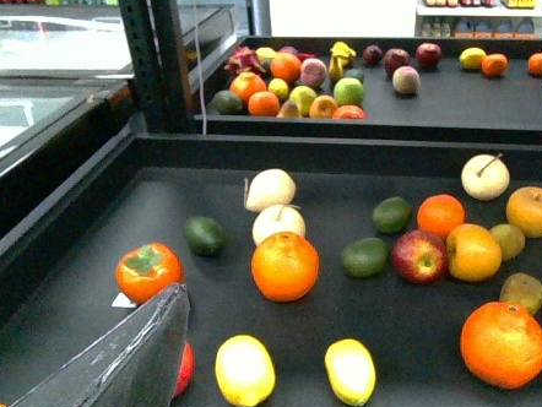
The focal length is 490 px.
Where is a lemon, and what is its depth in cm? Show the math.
Position in the image: (245, 369)
Endpoints: (230, 337), (257, 404)
Apparent span = sqrt((257 - 230)**2 + (404 - 337)**2) = 72 px
Real span ~ 8.2 cm
Depth = focal length * real span / apparent span = 490 * 8.2 / 72 = 55.8 cm
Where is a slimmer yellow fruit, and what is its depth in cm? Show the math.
Position in the image: (351, 372)
Endpoints: (327, 379), (374, 367)
Apparent span = sqrt((374 - 327)**2 + (379 - 367)**2) = 49 px
Real span ~ 5.6 cm
Depth = focal length * real span / apparent span = 490 * 5.6 / 49 = 56.0 cm
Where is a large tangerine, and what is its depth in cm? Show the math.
Position in the image: (503, 343)
Endpoints: (470, 372), (535, 320)
Apparent span = sqrt((535 - 470)**2 + (372 - 320)**2) = 83 px
Real span ~ 9.8 cm
Depth = focal length * real span / apparent span = 490 * 9.8 / 83 = 57.9 cm
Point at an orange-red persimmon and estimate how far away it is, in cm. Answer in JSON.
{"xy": [147, 272], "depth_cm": 67.7}
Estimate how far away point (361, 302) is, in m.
0.707
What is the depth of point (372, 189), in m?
0.968
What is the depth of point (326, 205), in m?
0.923
